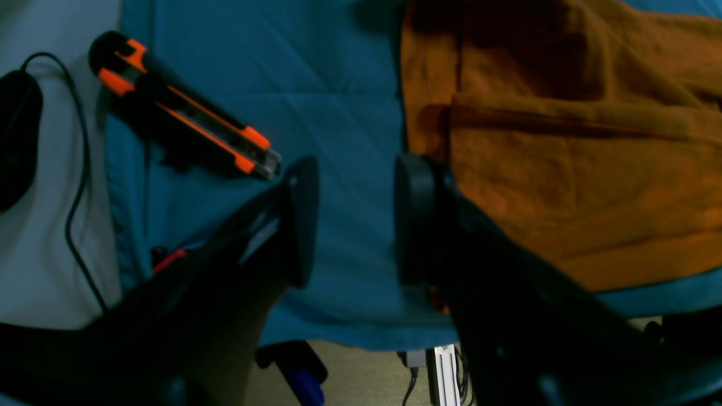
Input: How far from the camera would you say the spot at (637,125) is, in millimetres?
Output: The camera is 220 millimetres from the spot at (637,125).
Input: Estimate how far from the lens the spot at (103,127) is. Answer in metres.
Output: Around 0.231 metres.
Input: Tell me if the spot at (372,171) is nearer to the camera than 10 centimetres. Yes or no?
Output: No
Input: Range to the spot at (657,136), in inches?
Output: Depth: 8.9 inches.
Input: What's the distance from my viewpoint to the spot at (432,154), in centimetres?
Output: 23.6 centimetres or so.
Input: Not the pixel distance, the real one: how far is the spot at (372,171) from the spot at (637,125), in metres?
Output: The distance is about 0.195 metres.
